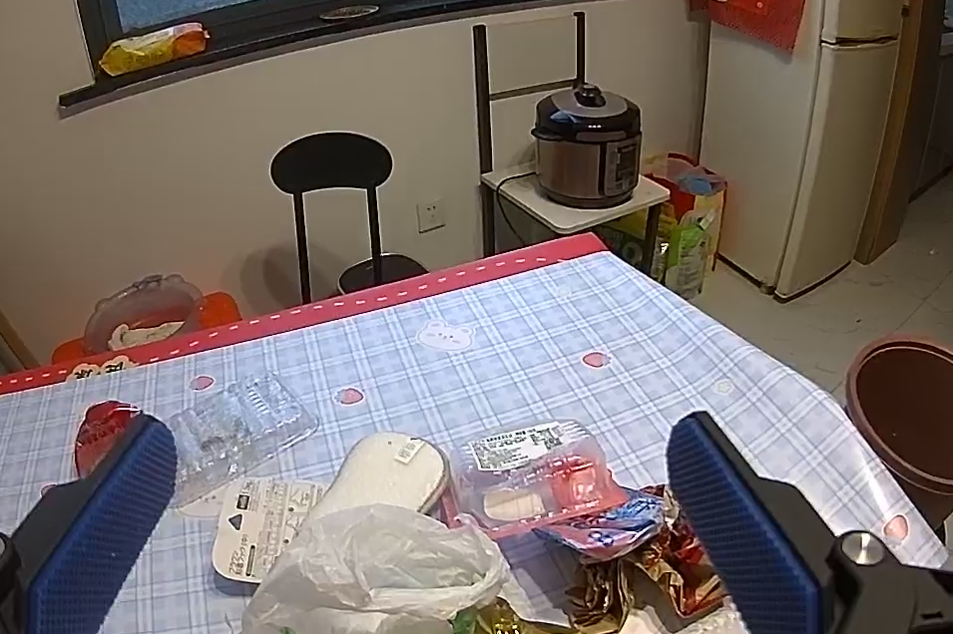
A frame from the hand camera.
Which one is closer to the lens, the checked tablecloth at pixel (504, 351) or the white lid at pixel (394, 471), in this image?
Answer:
It's the white lid.
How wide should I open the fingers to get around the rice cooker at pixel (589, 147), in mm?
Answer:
That'd be about 267 mm.
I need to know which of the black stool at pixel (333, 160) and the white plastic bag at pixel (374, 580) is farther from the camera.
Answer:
The black stool.
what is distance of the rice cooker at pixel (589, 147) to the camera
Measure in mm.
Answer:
Maybe 1434 mm.
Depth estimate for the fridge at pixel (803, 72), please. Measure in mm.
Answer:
Around 1439 mm.
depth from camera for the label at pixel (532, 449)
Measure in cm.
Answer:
About 48 cm from the camera.
